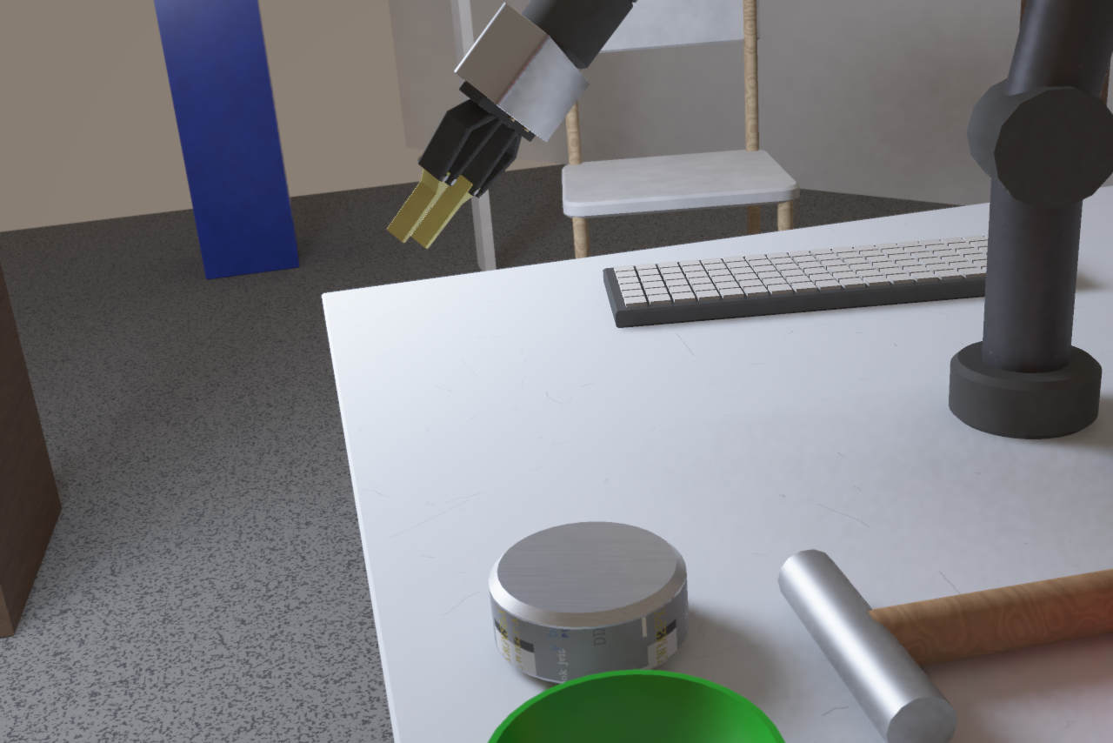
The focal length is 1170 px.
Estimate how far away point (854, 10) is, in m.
3.873
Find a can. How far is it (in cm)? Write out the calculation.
Location: (589, 601)
Edges: (492, 612), (687, 588)
Apparent span = sqrt((687 - 492)^2 + (612 - 588)^2) = 196 px
Actual span: about 8.1 cm
Depth = focal length * actual span / apparent span = 1170 * 8.1 / 196 = 48.4 cm
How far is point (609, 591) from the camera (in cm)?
47.7
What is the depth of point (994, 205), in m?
0.649
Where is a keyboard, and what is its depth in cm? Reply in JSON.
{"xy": [797, 281], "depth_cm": 92.6}
